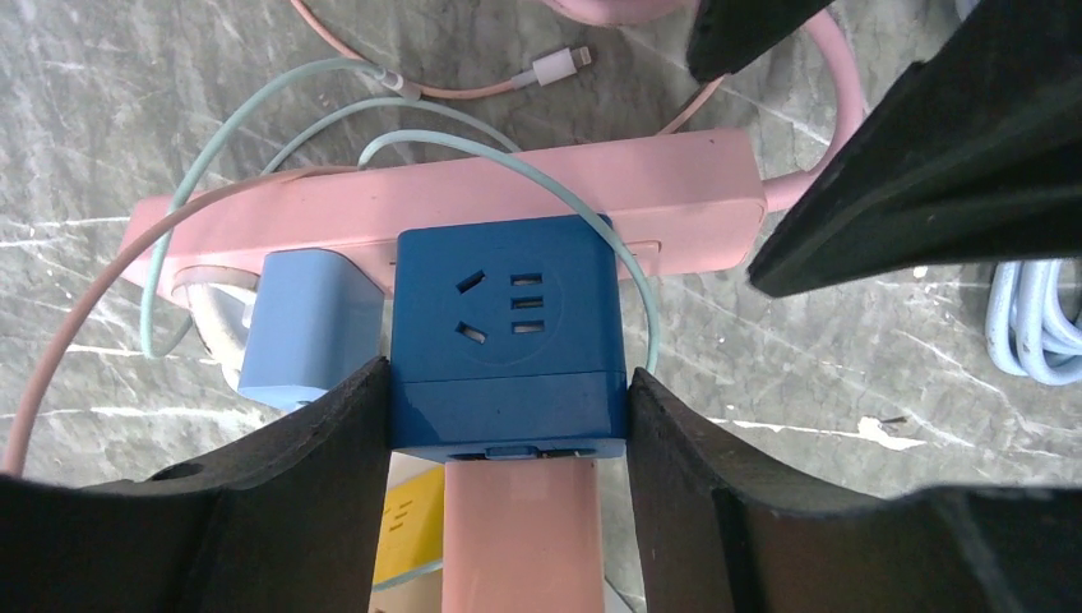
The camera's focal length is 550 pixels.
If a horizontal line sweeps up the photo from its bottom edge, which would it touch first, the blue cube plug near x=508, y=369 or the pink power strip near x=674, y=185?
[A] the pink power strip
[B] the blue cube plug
[B] the blue cube plug
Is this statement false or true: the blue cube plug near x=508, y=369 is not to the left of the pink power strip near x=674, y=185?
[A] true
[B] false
[B] false
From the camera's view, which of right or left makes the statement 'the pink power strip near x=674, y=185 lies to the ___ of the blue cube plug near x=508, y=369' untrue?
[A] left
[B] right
[A] left
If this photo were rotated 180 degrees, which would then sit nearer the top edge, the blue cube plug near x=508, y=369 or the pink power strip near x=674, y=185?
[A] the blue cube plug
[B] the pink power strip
[A] the blue cube plug
